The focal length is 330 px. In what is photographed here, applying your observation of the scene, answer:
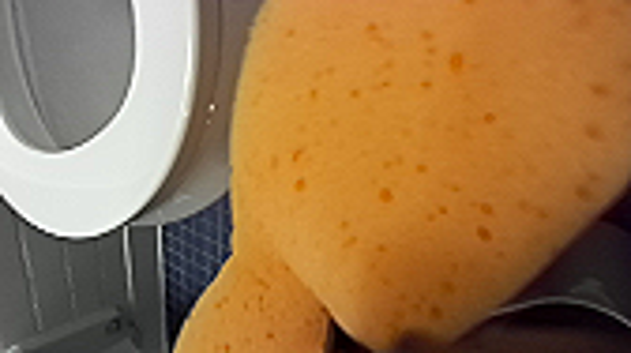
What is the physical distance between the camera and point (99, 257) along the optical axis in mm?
888

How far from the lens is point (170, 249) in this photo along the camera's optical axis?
1076 millimetres

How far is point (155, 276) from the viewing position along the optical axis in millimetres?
1061

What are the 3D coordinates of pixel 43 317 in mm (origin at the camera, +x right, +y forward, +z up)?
(-650, 802, -341)

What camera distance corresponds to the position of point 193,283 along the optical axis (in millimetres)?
1045

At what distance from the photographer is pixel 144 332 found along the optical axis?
106.8 cm

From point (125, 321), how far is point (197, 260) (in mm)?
275

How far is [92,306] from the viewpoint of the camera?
90.1cm

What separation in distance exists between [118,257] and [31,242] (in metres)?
0.225

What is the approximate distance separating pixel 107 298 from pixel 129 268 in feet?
0.315

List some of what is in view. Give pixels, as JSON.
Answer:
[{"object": "sponge", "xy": [422, 159]}]

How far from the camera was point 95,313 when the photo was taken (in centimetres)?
91.3

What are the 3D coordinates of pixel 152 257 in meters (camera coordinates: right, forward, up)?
(-0.489, 1.035, -0.246)

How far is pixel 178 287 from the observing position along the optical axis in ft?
3.613
